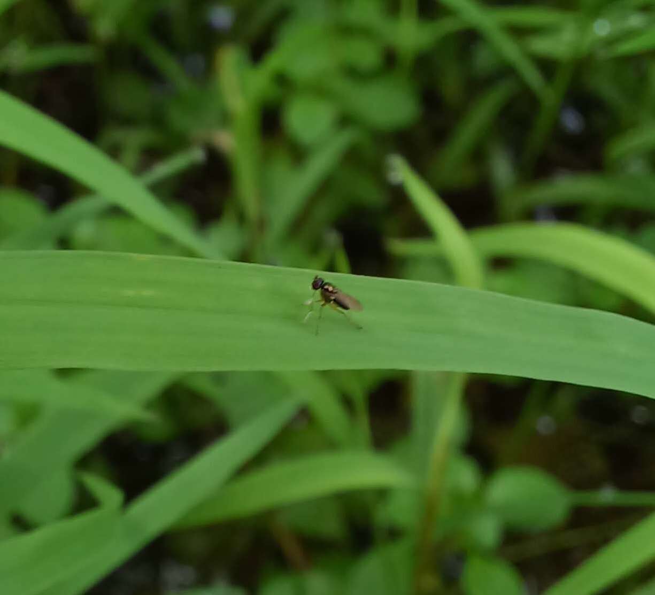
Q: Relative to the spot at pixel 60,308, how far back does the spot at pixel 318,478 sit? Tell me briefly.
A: 5.0 cm behind.
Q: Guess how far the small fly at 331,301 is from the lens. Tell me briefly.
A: Estimated at 11.8 cm.
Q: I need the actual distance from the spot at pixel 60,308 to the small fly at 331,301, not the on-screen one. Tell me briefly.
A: Looks like 3.0 cm.
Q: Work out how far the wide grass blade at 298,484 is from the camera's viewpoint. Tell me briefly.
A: Approximately 15.9 cm.
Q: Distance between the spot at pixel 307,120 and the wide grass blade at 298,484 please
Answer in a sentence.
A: It comes to 7.2 cm.
